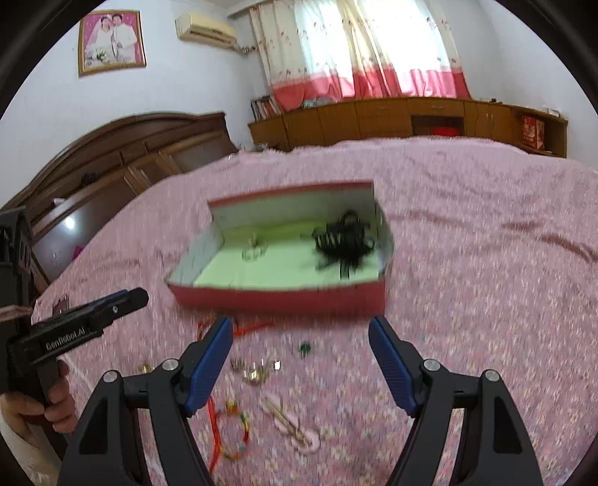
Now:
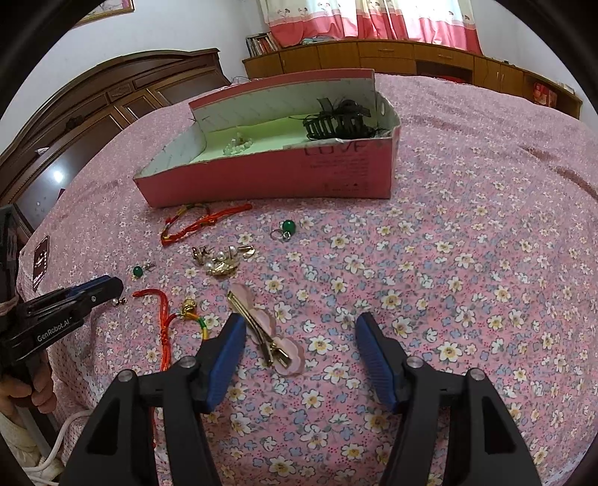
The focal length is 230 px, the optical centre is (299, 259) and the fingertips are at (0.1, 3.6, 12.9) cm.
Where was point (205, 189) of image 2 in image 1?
[232, 304]
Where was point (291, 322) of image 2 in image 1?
[306, 416]
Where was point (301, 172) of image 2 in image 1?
[313, 303]
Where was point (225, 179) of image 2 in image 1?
[251, 302]
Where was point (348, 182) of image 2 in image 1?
[350, 309]
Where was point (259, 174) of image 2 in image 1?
[279, 303]
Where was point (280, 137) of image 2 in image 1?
[292, 242]
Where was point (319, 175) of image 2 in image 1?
[327, 304]
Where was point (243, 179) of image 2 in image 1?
[266, 304]
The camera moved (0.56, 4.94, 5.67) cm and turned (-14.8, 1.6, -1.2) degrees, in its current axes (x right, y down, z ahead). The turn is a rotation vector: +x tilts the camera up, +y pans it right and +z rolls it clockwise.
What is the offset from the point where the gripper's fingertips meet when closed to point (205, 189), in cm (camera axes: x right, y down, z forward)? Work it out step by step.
Match in image 1: (232, 304)
Lens distortion: too large to triangulate
Depth ≈ 19.5 cm
Right of the camera ≈ -8.9 cm
Down from the camera ≈ -6.6 cm
Offset = (right, down, depth) - fingertips = (-8.9, -6.6, 19.5) - (0.1, 3.6, 12.9) = (-9.0, -10.2, 6.6) cm
Between the fingers? no
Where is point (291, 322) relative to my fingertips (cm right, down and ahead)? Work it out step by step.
Match in image 1: (306, 416)
Lens distortion: too large to triangulate
Depth ≈ 11.3 cm
Right of the camera = (x - centre x) * depth / focal length = (291 - 299) * 11.3 / 230 = -0.4 cm
Down from the camera = (y - centre y) * depth / focal length = (322 - 259) * 11.3 / 230 = 3.1 cm
Offset = (right, down, depth) - fingertips = (-0.4, 3.1, 11.3) - (0.1, 3.6, 12.9) = (-0.5, -0.5, -1.6) cm
Between the fingers? yes
